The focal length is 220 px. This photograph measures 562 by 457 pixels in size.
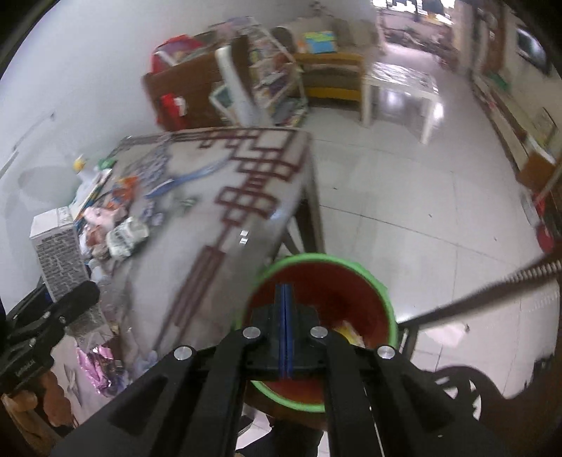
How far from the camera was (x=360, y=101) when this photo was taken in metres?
1.414

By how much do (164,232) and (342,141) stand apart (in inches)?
57.22

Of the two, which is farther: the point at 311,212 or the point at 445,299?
the point at 445,299

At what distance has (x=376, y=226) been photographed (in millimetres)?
1074

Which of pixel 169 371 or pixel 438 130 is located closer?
pixel 169 371

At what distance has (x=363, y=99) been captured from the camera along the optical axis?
127.7cm

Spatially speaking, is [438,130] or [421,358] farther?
[438,130]

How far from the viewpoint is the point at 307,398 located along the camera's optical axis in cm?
25.4

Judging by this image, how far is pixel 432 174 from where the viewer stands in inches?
45.08

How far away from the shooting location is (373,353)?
0.213 feet

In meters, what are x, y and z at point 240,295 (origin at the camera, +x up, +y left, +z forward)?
(-0.080, 0.055, 0.284)

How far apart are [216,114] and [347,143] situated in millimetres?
1174

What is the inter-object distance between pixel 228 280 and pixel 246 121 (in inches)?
14.31

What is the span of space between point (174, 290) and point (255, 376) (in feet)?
0.866

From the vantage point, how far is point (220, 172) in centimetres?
38.3

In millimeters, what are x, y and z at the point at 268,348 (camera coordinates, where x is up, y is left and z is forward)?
(-42, 5, 74)

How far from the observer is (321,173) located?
4.341 ft

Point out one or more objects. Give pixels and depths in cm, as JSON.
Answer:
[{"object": "red bin", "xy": [337, 302], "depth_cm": 39.8}, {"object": "worktop", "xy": [225, 218], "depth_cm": 32.4}]
